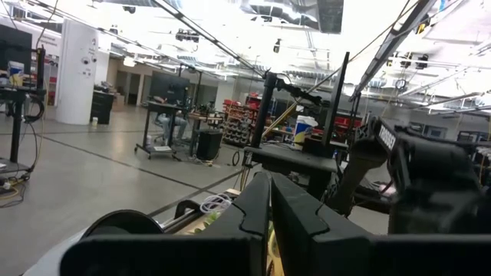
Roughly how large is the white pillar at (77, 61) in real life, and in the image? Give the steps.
Physical size: about 166.6 cm
Edges: (71, 123), (81, 23)
Size in pixels = sqrt((81 - 71)^2 + (123 - 23)^2) = 100 px
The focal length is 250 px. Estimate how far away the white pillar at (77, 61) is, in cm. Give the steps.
Distance = focal length * physical size / size in pixels = 250 * 166.6 / 100 = 416.5 cm
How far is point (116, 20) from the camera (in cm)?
477.8
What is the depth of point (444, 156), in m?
0.24
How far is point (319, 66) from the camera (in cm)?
476.4
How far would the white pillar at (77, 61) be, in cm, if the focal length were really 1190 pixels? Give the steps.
Distance = focal length * physical size / size in pixels = 1190 * 166.6 / 100 = 1982.5 cm
